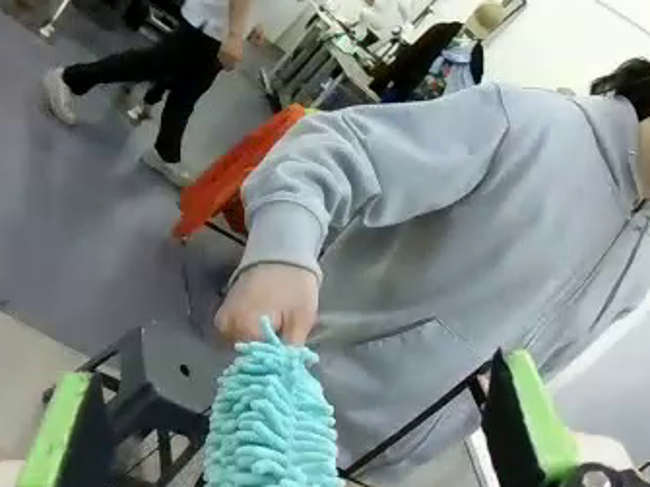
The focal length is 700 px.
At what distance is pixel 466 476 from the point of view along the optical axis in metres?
1.446

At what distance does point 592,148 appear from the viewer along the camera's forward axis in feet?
2.755

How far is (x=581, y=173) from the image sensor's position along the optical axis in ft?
2.738

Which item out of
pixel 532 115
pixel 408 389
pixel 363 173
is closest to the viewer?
pixel 363 173

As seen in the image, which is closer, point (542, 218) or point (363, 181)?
point (363, 181)

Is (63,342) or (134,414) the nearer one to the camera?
(134,414)

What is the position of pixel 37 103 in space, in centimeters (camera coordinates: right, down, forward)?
(-134.3, -64.8, 304.8)

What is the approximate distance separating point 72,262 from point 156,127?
153.0 centimetres

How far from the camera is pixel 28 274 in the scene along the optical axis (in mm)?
2232

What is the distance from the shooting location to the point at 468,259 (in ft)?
2.795

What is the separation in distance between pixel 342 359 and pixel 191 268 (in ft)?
6.526

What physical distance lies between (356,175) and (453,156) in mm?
135

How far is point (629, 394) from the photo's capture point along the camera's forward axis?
231.1cm

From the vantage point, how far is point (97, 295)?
242.3 centimetres

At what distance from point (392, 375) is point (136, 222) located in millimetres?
2265

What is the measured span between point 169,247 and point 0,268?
95.9cm

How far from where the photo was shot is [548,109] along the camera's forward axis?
83.0cm

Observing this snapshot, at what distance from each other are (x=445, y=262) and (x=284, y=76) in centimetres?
511.2

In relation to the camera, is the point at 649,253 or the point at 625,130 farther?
the point at 649,253

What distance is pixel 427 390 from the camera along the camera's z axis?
0.913 m

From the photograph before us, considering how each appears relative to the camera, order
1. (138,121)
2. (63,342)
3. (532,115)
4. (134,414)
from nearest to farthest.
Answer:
(532,115) < (134,414) < (63,342) < (138,121)

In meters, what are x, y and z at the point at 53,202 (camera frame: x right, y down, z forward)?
(-1.071, -0.153, 2.622)

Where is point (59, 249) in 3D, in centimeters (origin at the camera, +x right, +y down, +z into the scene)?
(-97.3, 3.0, 244.8)
